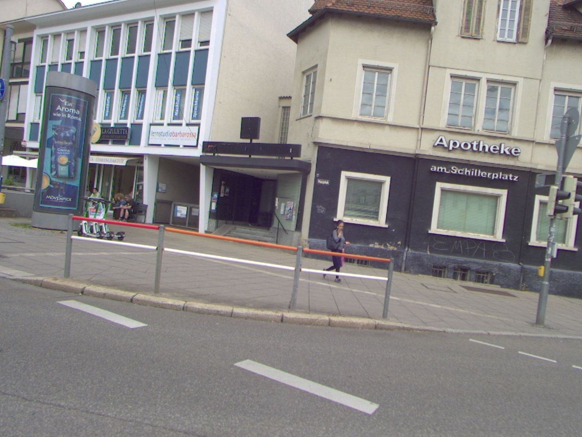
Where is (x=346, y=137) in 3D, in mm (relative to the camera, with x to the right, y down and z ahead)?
(2074, -2865, 15741)

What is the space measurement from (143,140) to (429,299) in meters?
15.3

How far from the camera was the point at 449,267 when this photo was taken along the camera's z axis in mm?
15292

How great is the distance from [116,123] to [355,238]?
13.5m

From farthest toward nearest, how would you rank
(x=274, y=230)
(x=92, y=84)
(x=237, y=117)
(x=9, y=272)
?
1. (x=237, y=117)
2. (x=274, y=230)
3. (x=92, y=84)
4. (x=9, y=272)

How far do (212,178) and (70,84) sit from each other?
21.6ft

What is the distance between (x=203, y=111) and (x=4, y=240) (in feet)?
31.7

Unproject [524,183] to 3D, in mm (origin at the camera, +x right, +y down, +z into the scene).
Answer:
(8473, -1206, 15096)

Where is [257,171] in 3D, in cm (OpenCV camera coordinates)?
(-137, -188, 1818)

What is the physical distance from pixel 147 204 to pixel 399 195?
12.0m

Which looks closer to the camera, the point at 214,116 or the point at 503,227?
the point at 503,227

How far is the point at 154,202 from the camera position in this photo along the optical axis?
2114 centimetres

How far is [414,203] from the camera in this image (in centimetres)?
1548

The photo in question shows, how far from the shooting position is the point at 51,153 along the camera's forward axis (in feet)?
46.0

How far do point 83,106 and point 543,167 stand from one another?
52.0 ft

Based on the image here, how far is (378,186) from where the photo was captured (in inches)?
628

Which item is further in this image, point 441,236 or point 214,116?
point 214,116

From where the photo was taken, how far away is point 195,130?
18850mm

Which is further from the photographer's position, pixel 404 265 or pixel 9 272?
pixel 404 265

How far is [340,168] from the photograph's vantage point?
15782 mm

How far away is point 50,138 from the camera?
46.0 ft

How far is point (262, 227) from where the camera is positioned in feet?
67.0

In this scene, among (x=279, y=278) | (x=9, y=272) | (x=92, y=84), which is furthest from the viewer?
(x=92, y=84)
